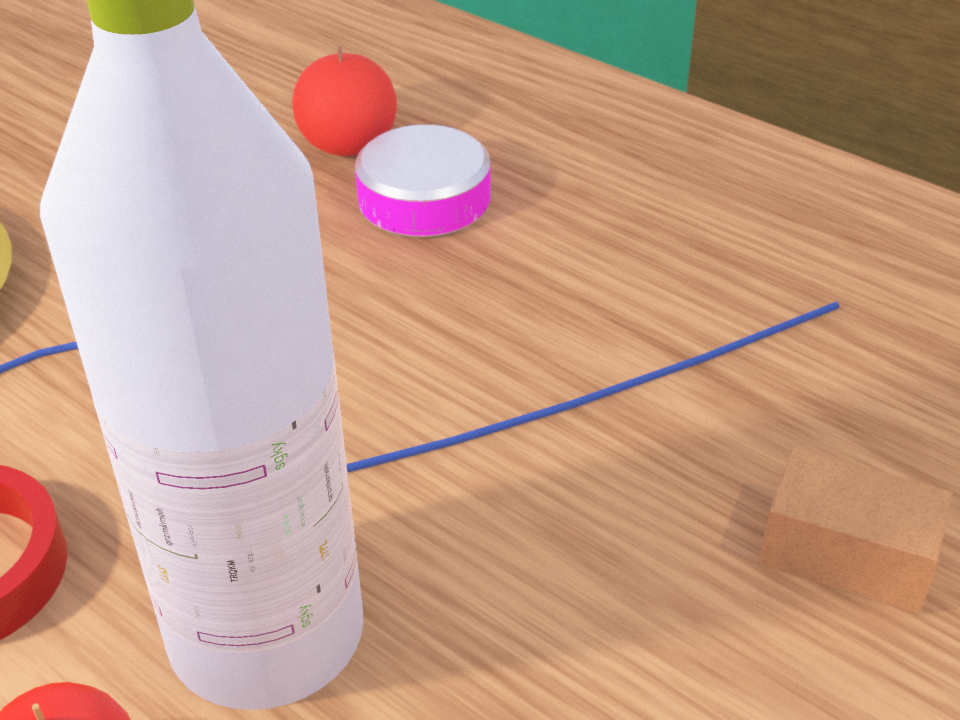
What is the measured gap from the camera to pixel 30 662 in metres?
0.554

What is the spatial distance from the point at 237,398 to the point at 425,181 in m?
0.375

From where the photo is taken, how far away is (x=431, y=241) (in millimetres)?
786

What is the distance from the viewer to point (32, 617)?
0.572 meters

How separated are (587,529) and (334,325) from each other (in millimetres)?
205

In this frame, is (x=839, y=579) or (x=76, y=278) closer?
(x=76, y=278)

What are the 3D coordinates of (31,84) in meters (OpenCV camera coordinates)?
(-0.332, -0.204, 0.939)

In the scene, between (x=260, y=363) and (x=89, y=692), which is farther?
(x=89, y=692)

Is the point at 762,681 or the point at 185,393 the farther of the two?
the point at 762,681

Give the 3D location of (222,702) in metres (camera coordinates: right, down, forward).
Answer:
(-0.109, 0.145, 0.535)

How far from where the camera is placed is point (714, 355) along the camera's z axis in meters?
0.698

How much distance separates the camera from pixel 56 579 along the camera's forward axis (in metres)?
0.583

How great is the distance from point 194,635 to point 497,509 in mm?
170

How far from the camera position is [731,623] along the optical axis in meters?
0.566

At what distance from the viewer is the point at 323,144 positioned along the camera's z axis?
0.835 m

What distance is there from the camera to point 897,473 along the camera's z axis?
634 millimetres

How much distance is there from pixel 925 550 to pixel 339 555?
9.92 inches
